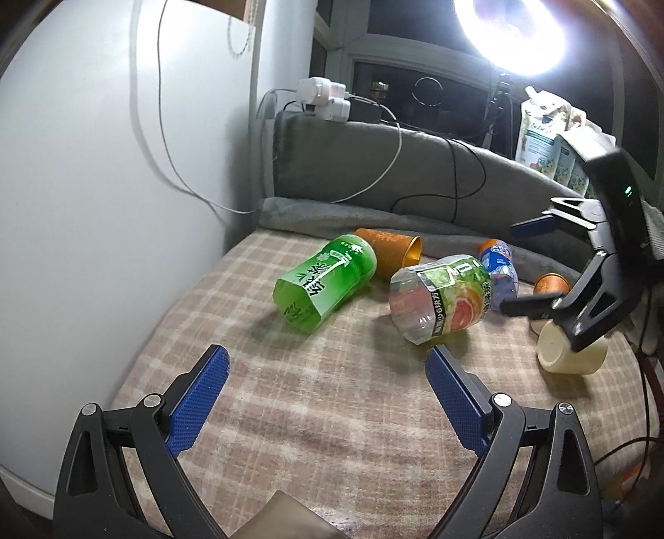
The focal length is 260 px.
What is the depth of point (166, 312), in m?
0.312
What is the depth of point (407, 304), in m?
0.249
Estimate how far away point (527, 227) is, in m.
0.196
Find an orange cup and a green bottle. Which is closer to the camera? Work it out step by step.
Orange cup: pixel (397, 251), depth ≈ 29.7 cm
Green bottle: pixel (312, 289), depth ≈ 23.1 cm
Compare the depths: 23.1 < 29.7
Closer to the camera: green bottle
